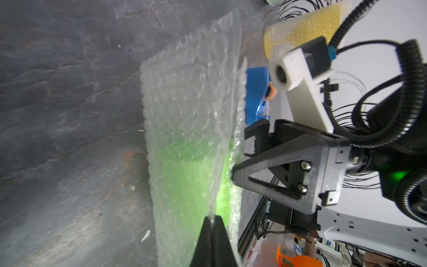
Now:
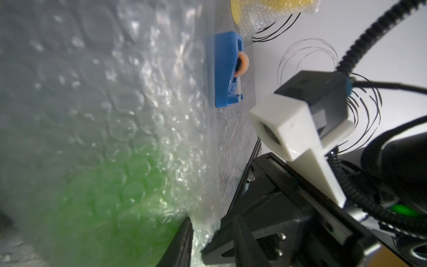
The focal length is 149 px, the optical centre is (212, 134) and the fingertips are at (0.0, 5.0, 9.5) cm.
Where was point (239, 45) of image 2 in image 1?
[270, 77]
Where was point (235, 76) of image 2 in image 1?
[264, 100]
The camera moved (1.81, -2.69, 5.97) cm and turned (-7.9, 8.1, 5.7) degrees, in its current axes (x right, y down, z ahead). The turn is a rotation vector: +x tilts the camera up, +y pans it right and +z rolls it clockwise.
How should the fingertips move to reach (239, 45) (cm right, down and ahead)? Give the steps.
Same point in image 1: (270, 77)
Lens distortion: small
Without the rotation = (270, 77) rotated by (7.9, -8.1, -5.7) degrees = (243, 50)
Shift in y = 50 - 45 = 5 px, too small to triangulate
Depth ≈ 26.2 cm
Right of the camera ≈ 4.9 cm
Down from the camera ≈ -14.7 cm
From the fingertips = (right, down, depth) - fingertips = (4.9, -14.7, 26.2) - (0.0, 5.0, 9.5) = (4.9, -19.7, 16.7) cm
Between the fingers? no
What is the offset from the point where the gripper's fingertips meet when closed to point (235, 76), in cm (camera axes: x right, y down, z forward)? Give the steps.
Same point in image 1: (264, 100)
Lens distortion: small
Without the rotation = (264, 100) rotated by (7.9, -8.1, -5.7) degrees = (238, 75)
Shift in x = 238 - 235 = 3 px, too small to triangulate
Depth ≈ 27.4 cm
Right of the camera ≈ 4.3 cm
Down from the camera ≈ -10.0 cm
From the fingertips = (right, down, depth) - fingertips = (4.3, -10.0, 27.4) - (0.0, 5.0, 9.5) = (4.3, -15.0, 17.9) cm
Between the fingers? no
